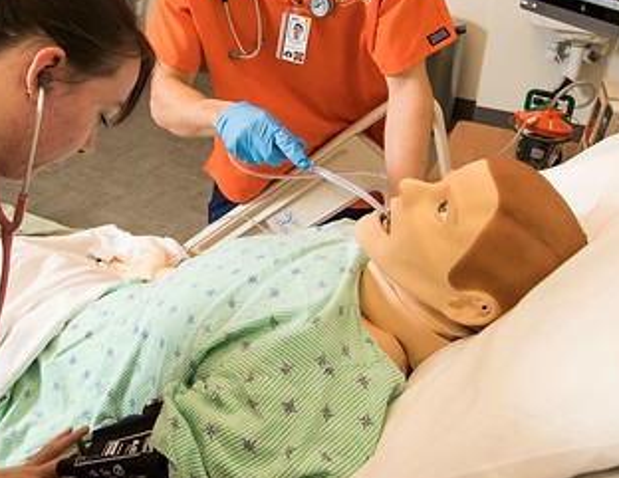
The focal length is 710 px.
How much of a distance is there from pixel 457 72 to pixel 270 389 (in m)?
3.62

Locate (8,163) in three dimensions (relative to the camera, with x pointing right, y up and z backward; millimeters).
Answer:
(-368, 93, -850)

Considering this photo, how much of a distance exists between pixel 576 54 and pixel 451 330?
2860mm

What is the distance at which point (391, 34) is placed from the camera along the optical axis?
1513mm

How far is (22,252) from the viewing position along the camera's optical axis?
1.57 m

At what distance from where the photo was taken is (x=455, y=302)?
1165 millimetres

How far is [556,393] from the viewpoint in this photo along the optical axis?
2.88ft

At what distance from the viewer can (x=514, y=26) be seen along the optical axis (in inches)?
156

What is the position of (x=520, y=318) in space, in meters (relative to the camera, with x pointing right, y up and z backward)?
(0.30, -0.11, -1.05)

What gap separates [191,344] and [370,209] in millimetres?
718

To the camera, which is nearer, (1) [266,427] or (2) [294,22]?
(1) [266,427]

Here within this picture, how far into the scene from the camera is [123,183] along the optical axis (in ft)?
11.8

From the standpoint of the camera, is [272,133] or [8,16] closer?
[8,16]

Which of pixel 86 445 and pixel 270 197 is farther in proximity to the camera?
pixel 270 197

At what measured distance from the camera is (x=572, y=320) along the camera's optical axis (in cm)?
96

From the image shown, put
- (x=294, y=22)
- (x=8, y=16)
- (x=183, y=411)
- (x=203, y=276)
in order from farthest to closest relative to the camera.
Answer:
(x=294, y=22) > (x=203, y=276) > (x=183, y=411) > (x=8, y=16)

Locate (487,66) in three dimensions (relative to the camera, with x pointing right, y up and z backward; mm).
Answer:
(1049, 1028, -4139)

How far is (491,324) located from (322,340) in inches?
10.7

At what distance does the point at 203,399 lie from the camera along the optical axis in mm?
991

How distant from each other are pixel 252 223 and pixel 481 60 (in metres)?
2.95

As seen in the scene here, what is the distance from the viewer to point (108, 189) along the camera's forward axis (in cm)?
353

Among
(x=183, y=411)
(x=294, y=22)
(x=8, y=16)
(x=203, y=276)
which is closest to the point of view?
(x=8, y=16)

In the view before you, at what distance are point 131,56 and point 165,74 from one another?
2.39ft
